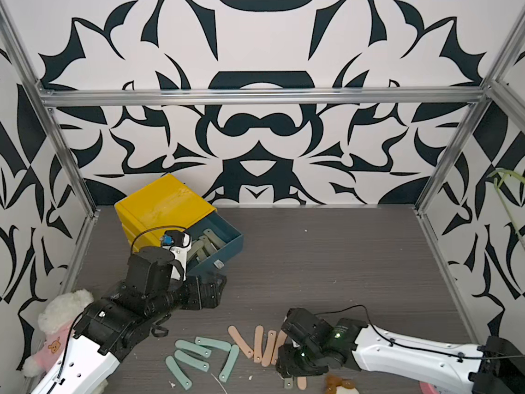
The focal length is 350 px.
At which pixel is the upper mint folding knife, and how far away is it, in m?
(181, 344), 0.907 m
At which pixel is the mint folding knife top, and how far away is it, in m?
(224, 347), 0.908 m
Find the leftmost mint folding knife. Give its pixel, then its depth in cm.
(186, 383), 84.7 cm
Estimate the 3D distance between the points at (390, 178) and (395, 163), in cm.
5.6
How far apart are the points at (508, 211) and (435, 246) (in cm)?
34.4
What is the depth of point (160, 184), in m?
0.978
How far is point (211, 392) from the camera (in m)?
0.849
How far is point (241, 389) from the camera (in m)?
0.848
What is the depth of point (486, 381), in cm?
43.2
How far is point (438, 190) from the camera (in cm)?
118.3
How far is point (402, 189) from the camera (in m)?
1.213
